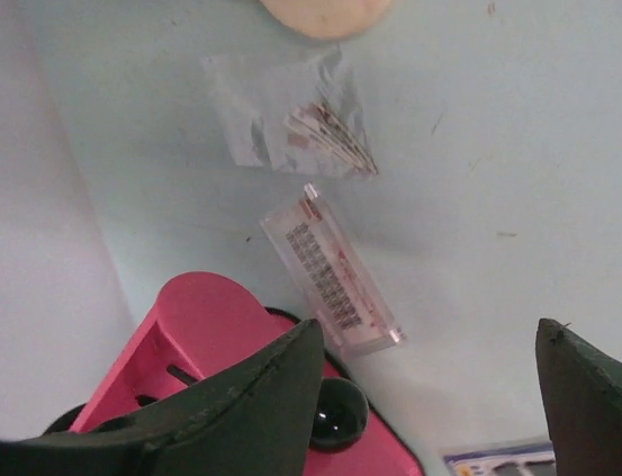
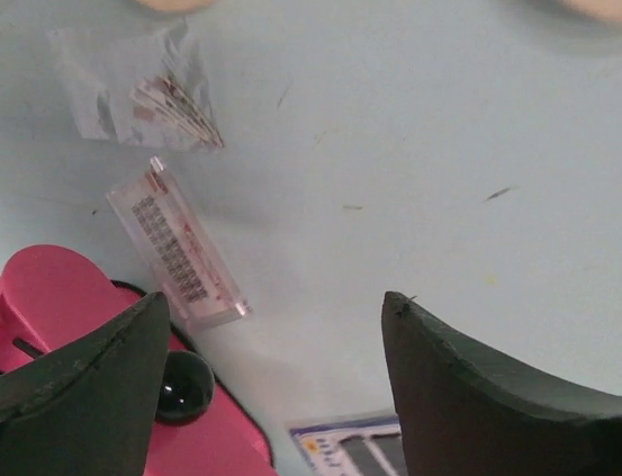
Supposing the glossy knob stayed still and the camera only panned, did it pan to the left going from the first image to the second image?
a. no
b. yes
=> a. no
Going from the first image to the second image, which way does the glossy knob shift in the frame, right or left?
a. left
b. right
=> a. left
